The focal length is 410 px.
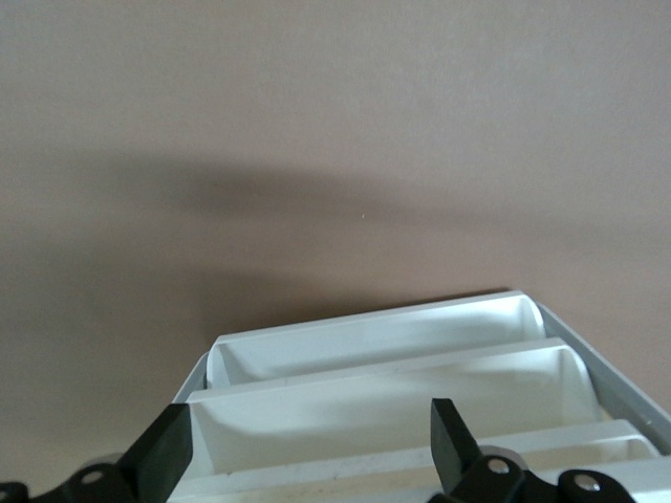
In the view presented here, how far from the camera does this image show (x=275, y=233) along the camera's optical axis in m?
0.320

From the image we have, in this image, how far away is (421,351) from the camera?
0.327 m

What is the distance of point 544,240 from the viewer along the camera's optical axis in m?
0.323

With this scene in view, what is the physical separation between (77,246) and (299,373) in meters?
0.205

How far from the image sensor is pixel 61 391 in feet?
1.201

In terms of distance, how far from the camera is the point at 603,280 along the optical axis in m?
0.335

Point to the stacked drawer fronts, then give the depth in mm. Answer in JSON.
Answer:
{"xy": [388, 388], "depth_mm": 265}

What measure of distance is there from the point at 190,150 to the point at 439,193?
0.622 ft

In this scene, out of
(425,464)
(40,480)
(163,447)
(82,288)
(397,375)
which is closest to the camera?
(163,447)

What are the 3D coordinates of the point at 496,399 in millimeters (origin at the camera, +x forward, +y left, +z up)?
(267, -104, -95)

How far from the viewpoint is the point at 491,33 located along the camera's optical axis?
27.6 centimetres

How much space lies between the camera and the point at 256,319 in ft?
1.128

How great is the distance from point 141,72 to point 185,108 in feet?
0.121

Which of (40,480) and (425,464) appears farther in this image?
(40,480)

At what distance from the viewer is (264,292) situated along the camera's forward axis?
33.6 centimetres

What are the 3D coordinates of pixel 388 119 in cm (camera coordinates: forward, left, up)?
(29.4, -3.6, 9.9)

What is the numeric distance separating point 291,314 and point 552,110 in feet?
0.832

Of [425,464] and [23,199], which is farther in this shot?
[23,199]
